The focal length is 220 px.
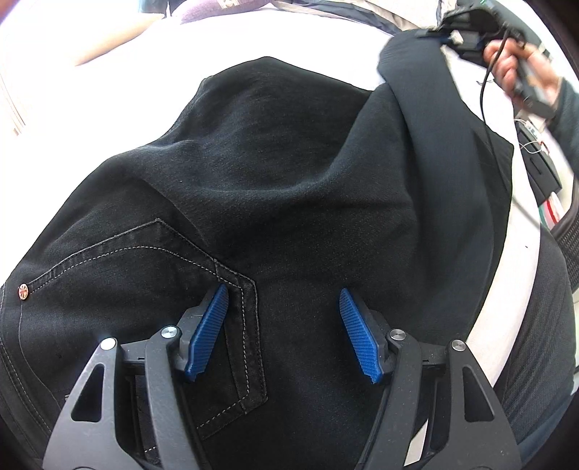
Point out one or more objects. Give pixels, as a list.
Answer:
- dark chair (567,244)
- leg (427,119)

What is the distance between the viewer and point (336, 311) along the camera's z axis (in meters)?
0.114

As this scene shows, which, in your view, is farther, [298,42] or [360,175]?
[298,42]

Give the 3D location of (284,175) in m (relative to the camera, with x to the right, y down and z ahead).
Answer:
(0.001, -0.034, 0.125)

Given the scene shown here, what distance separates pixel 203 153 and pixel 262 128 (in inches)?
1.62

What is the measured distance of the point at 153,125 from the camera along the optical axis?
0.626ft

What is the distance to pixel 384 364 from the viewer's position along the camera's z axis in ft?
0.200

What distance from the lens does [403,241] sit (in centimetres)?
12.3

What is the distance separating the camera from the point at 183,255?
0.377 ft

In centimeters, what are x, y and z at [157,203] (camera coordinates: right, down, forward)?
(-7.5, -1.9, 11.8)

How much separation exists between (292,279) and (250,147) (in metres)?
0.082

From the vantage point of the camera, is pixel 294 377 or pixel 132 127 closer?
pixel 294 377

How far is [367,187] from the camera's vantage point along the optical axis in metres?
0.118

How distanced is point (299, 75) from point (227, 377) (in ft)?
0.710

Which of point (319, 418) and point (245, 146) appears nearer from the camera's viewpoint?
point (319, 418)

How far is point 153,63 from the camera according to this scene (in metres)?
0.289

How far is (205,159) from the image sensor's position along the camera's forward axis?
12.5cm

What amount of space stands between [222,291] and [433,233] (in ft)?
0.472
